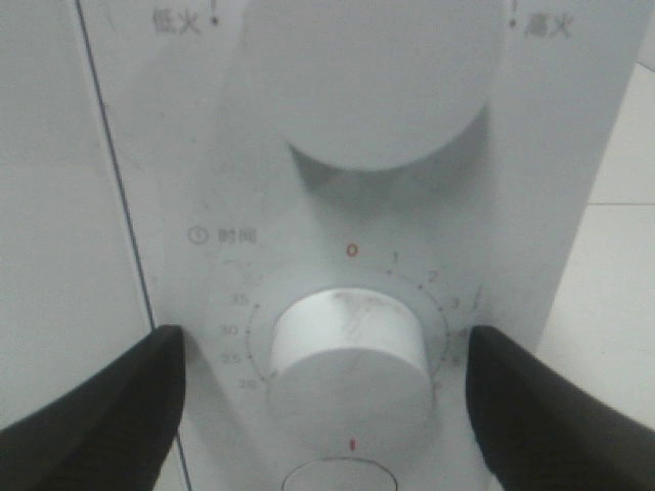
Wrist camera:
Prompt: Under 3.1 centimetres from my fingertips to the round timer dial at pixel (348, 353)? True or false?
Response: True.

